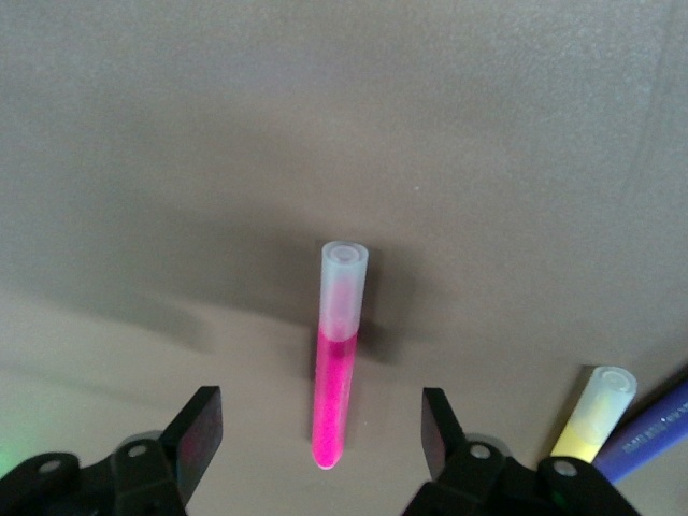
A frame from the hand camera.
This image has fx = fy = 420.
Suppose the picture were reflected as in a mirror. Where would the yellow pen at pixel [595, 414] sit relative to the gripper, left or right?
left
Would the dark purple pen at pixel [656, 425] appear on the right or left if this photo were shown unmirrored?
right
